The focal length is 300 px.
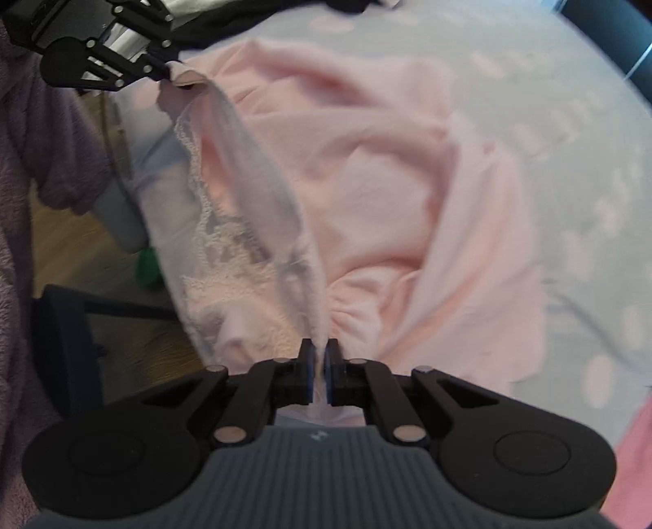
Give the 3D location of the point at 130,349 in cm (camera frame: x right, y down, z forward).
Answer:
(-58.4, 22.9, 78.8)

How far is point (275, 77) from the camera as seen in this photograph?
339 millimetres

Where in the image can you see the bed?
(570,122)

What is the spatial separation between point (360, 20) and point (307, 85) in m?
0.254

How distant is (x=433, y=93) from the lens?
353mm

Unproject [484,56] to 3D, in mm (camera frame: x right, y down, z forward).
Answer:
(315, -420, 416)

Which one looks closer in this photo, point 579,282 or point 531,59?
point 579,282

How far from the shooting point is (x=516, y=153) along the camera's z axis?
13.59 inches

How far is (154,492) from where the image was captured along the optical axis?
1.41 inches

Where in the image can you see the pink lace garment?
[244,212]

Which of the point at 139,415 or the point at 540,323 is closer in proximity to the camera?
the point at 139,415

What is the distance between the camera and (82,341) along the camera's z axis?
33.4 cm

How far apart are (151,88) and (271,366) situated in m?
0.473

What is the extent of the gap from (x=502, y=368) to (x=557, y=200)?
26.2cm

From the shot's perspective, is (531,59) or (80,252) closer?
(531,59)

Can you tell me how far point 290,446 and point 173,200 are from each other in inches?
12.02

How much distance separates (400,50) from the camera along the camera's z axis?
38.8 cm

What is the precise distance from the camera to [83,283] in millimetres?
831

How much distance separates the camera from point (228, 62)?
0.336 m
